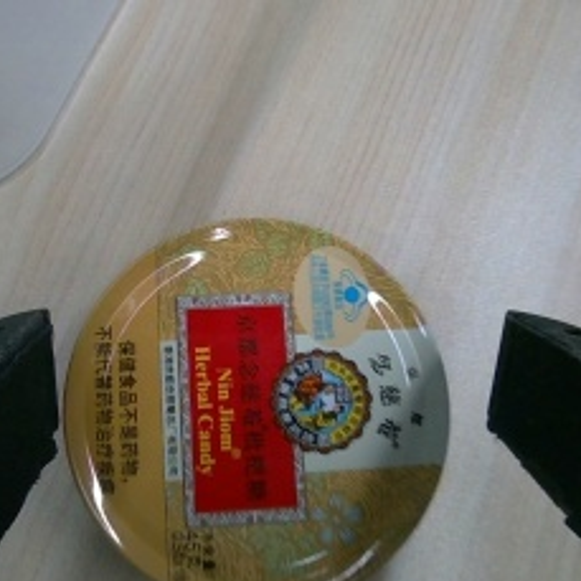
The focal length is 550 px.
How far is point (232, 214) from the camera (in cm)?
13.1
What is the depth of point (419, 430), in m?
0.099
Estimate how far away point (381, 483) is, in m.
0.097
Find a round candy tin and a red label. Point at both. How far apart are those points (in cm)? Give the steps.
Round candy tin: pixel (257, 412), depth ≈ 9.9 cm
Red label: pixel (242, 473), depth ≈ 9.7 cm
Gap in the image plane ≈ 1.1 cm
Depth gap = 9.9 - 9.7 = 0.2 cm
Total distance = sqrt(gap in the image plane^2 + depth gap^2) = sqrt(1.1^2 + 0.2^2) = 1.1 cm
